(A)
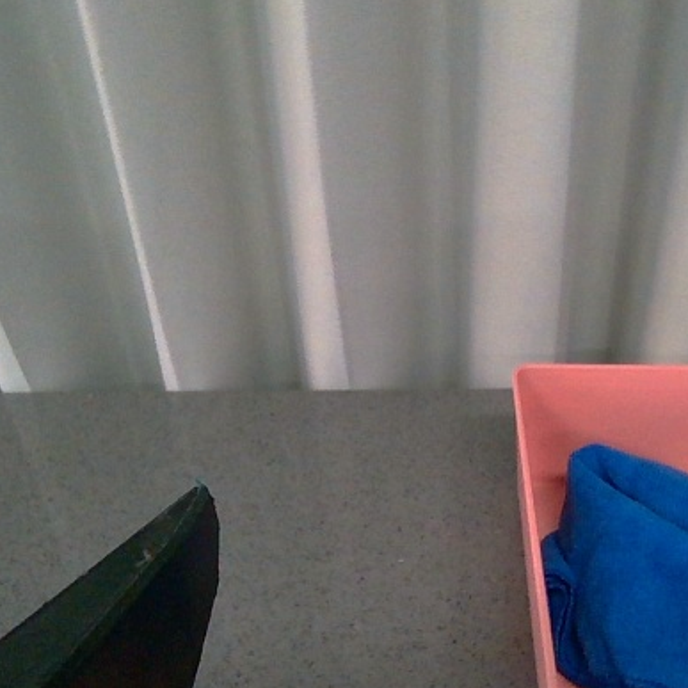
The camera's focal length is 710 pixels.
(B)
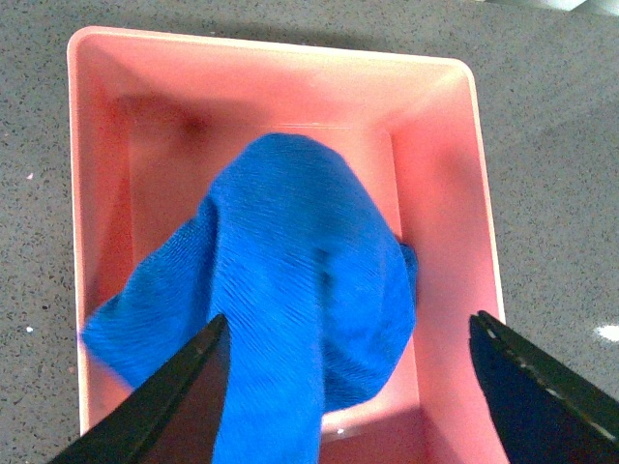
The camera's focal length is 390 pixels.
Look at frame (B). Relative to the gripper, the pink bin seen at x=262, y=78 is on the left.
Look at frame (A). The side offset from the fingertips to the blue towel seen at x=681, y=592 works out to 4.9 in right.
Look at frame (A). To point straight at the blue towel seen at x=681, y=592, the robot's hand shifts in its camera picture down.
